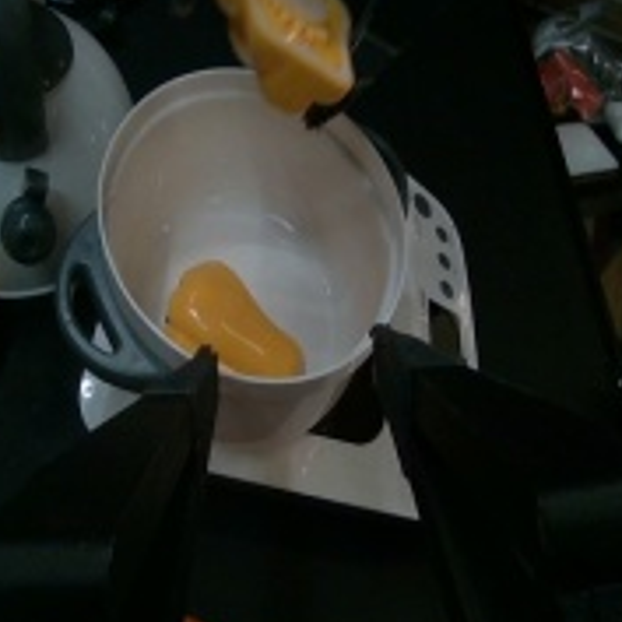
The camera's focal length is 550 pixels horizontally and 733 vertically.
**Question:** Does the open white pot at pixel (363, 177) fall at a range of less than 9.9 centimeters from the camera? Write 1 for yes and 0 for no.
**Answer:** 0

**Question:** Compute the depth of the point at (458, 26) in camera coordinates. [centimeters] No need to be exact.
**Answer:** 46 centimeters.

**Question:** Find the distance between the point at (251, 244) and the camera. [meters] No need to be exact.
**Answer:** The depth is 0.26 meters.

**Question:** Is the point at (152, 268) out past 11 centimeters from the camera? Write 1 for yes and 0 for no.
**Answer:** 1

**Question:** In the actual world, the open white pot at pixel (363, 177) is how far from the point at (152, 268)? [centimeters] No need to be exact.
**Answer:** Estimated: 9 centimeters.

